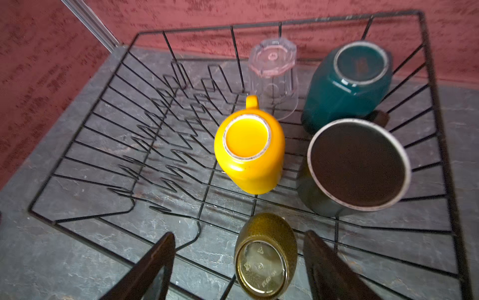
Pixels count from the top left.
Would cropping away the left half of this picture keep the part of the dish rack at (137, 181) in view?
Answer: No.
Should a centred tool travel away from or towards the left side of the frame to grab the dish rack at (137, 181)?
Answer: Towards.
